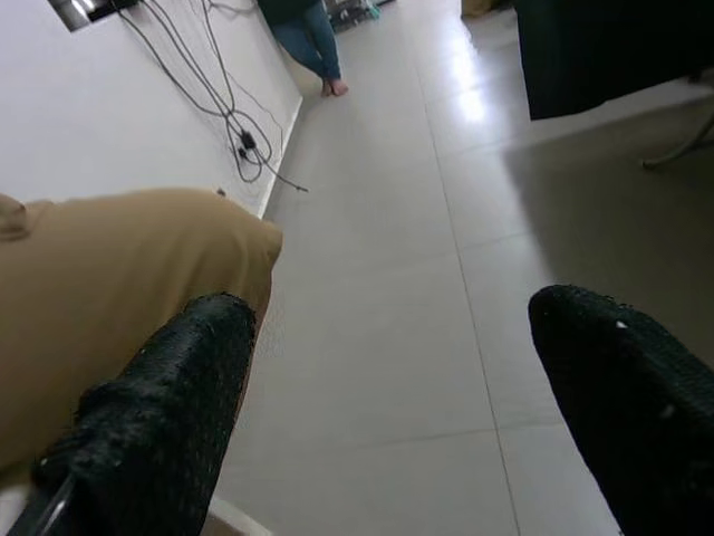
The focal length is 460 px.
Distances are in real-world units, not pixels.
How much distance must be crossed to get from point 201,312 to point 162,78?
58.97 inches

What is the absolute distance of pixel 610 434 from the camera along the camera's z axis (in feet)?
0.23

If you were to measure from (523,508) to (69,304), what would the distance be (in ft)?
2.78

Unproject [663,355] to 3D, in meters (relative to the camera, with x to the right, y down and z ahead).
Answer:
(0.045, 0.013, 0.067)

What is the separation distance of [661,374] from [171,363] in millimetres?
71

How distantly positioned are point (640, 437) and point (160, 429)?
65 millimetres

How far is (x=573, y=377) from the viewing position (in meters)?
0.08

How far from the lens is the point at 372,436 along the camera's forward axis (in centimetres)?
103.1

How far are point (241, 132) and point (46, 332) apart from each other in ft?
5.32

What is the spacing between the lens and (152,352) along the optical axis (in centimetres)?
7.1

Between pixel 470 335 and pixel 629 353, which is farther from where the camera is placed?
pixel 470 335

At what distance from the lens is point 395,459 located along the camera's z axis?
976 millimetres

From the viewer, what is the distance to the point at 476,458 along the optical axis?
92.7 centimetres

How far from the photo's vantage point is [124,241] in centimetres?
30.6

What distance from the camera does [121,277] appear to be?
0.978 feet

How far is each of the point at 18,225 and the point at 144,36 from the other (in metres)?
1.26

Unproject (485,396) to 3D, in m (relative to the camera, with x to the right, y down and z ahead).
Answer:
(0.274, 0.282, 1.011)

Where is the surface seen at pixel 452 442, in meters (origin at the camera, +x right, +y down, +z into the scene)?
(0.190, 0.366, 0.964)

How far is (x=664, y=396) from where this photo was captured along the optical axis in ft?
0.20

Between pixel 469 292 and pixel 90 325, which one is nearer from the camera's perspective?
pixel 90 325

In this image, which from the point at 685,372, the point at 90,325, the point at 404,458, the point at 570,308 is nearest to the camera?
the point at 685,372

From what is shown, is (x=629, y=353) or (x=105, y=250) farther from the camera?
(x=105, y=250)

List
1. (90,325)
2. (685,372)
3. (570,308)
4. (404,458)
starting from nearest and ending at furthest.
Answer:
(685,372) < (570,308) < (90,325) < (404,458)
